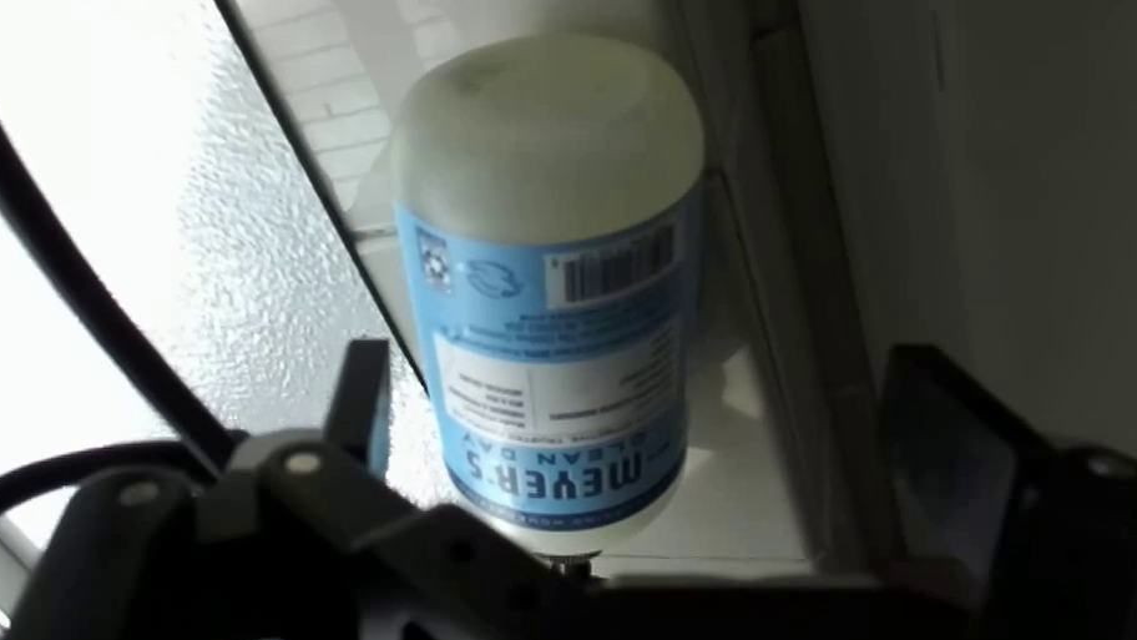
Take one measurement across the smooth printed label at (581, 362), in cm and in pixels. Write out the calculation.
Actual size ≈ 5.9 cm
Edge pixels: (424, 371), (685, 357)
Apparent size = √((685 - 424)² + (371 - 357)²) = 261 px
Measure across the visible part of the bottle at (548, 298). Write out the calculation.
Actual size ≈ 6.2 cm
Edge pixels: (410, 298), (696, 298)
Apparent size = 696 - 410 = 286 px
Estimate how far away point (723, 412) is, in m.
0.271
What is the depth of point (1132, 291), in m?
0.313
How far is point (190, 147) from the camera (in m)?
0.269
